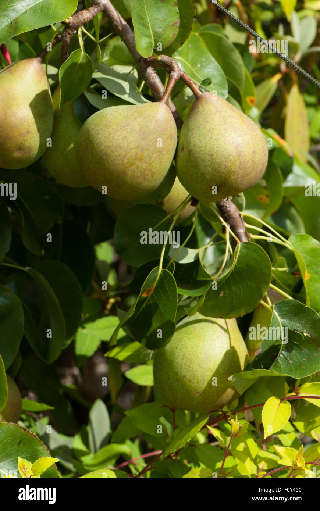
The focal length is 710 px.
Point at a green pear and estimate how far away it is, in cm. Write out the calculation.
Position in the image: (219, 150)
Edge pixels: (214, 95), (223, 197)
Size in the image = √((223 - 214)² + (197 - 95)²) = 102 px
Real size ≈ 7.2 cm
Depth = focal length × real size / size in the image = 710 × 7.2 / 102 = 50.1 cm
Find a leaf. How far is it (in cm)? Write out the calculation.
Position in the image: (40, 314)
Edge pixels: (25, 272), (55, 359)
Size in the image = √((55 - 25)² + (359 - 272)²) = 92 px
Real size ≈ 7.9 cm
Depth = focal length × real size / size in the image = 710 × 7.9 / 92 = 61.0 cm
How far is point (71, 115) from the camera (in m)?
0.556
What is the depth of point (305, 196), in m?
0.801
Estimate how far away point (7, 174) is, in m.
0.608
